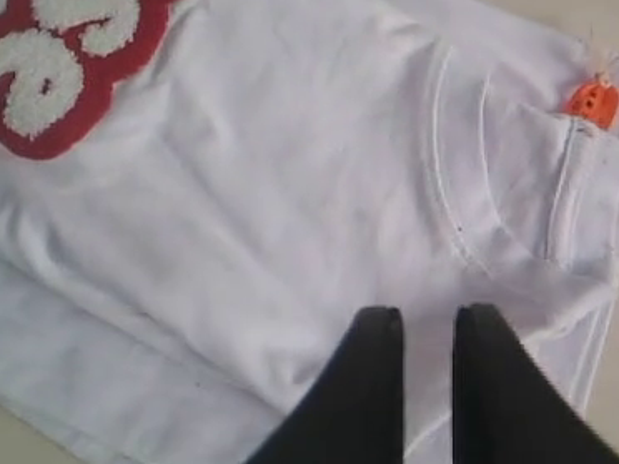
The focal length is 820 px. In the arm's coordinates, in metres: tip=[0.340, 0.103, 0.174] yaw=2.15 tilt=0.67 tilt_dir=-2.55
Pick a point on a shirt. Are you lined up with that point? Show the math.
Shirt: at (311, 155)
Where the gripper would land if it went straight down: (417, 393)
Gap right in the picture ≈ -0.043 m
Gap up in the picture ≈ 0.088 m
Picture right, in the arm's axes = (cos(yaw), sin(yaw)) = (cos(2.15), sin(2.15)) = (-0.547, 0.837)
Picture up, in the arm's axes = (-sin(yaw), cos(yaw)) = (-0.837, -0.547)
Move = gap right × picture right + gap up × picture up = -0.043 × (-0.547, 0.837) + 0.088 × (-0.837, -0.547) = (-0.050, -0.084) m
Goal = tip + move = (0.340, 0.103) + (-0.050, -0.084) = (0.290, 0.019) m
Length of the move = √((-0.050)² + (-0.084)²) = 0.098 m
Lined up (within 0.02 m)? 0.098 ≥ 0.02, so no
